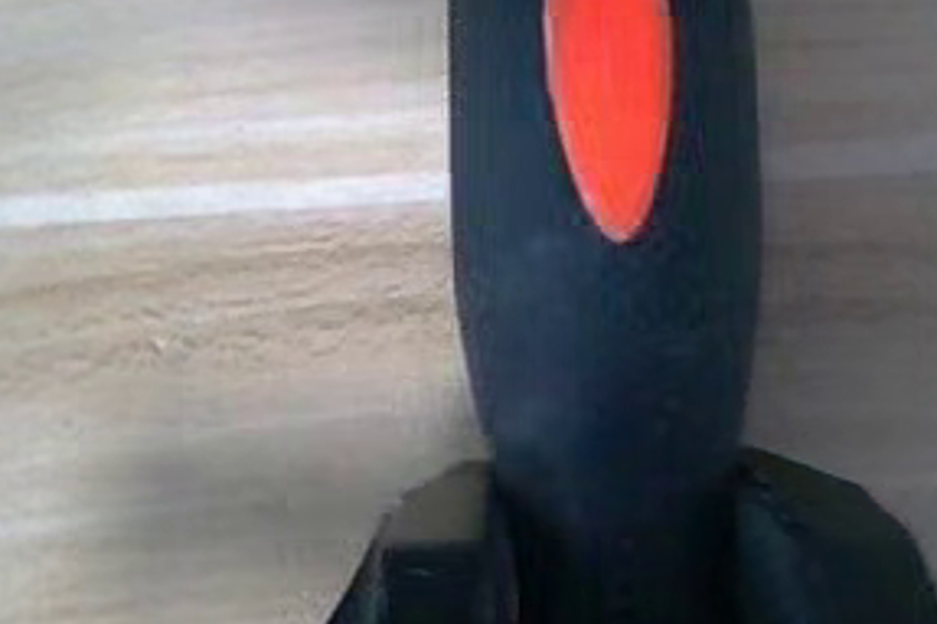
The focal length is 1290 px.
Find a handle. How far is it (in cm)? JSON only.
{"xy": [602, 8], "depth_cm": 9.0}
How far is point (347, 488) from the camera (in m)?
0.108
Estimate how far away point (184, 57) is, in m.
0.121
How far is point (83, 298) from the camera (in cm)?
11.6
